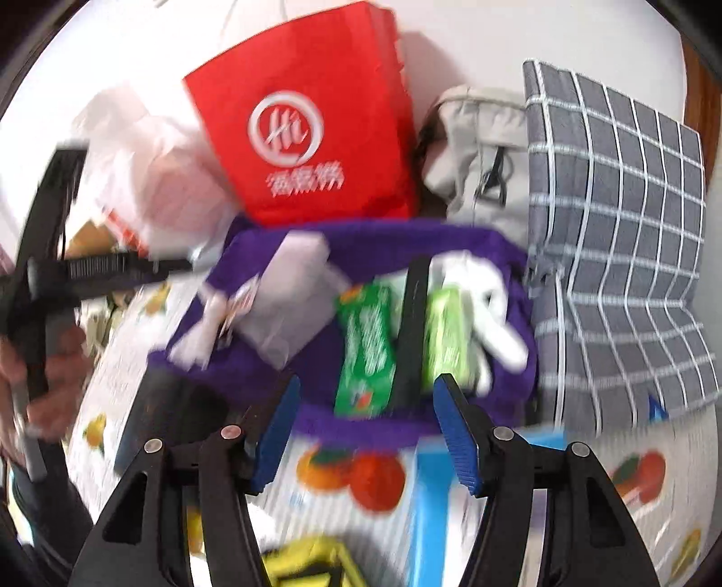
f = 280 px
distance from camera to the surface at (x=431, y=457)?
Roughly 12.8cm
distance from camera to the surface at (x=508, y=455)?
Roughly 6.1cm
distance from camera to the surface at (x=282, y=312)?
Roughly 25.4cm
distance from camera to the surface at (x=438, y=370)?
Roughly 17.6cm
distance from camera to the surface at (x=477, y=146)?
Roughly 22.8cm
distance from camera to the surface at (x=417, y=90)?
Roughly 27.0cm
